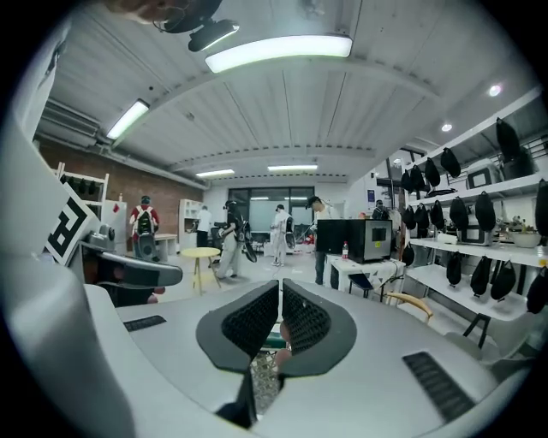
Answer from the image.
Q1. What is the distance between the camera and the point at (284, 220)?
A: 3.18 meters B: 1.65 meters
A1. A

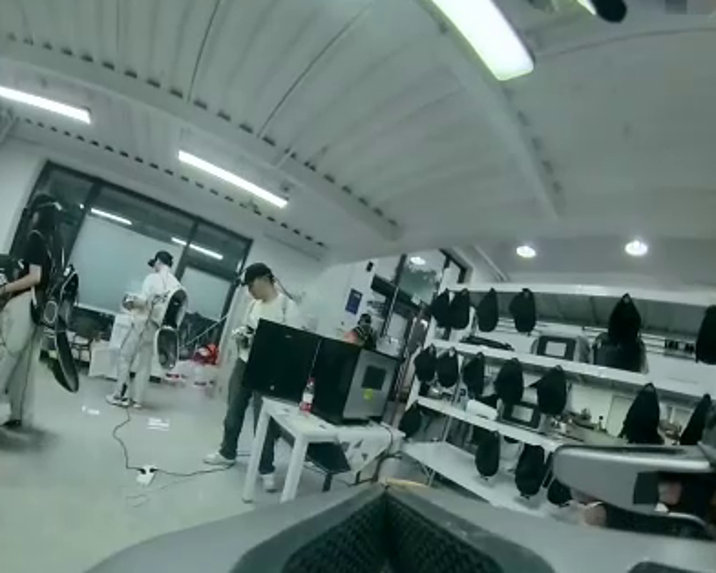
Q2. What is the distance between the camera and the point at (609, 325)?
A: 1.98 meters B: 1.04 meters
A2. B

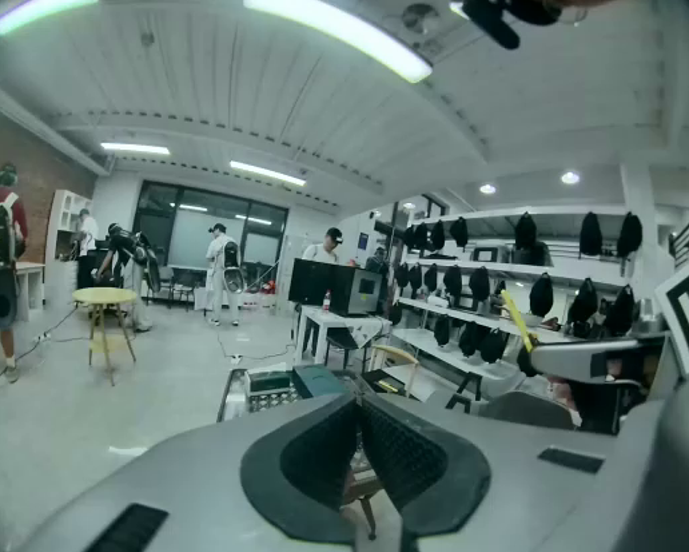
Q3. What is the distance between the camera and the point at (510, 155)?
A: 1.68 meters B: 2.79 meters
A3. A

